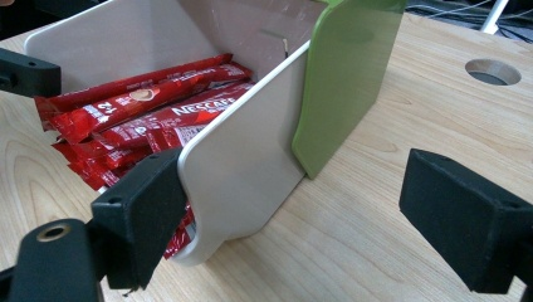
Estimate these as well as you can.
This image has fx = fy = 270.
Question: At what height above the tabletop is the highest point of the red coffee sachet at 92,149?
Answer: Its top is 71 millimeters up.

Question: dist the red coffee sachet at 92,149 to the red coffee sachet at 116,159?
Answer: It's about 14 millimeters.

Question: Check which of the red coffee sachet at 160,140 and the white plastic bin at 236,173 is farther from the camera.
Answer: That's the red coffee sachet.

